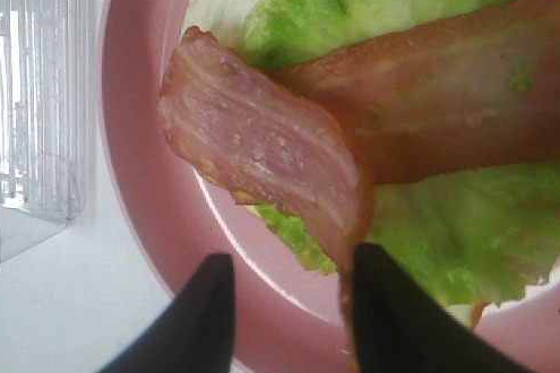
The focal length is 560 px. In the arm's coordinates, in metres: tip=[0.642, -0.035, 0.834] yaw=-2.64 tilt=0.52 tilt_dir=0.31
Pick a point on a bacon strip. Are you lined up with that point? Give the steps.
Bacon strip: at (258, 140)
Spot straight below the gripper: (381, 196)
Error right in the picture ≈ -0.040 m
Error up in the picture ≈ 0.014 m
Picture right, in the arm's axes = (cos(yaw), sin(yaw)) = (cos(-2.64), sin(-2.64)) = (-0.877, -0.481)
Picture up, in the arm's axes = (-sin(yaw), cos(yaw)) = (0.481, -0.877)
Move = error right × picture right + error up × picture up = -0.040 × (-0.877, -0.481) + 0.014 × (0.481, -0.877) = (0.042, 0.007) m
Goal = tip + move = (0.642, -0.035) + (0.042, 0.007) = (0.684, -0.028) m
Distance to move = √(0.042² + 0.007²) = 0.043 m
Lined up (within 0.02 m)? 0.043 ≥ 0.02, so no
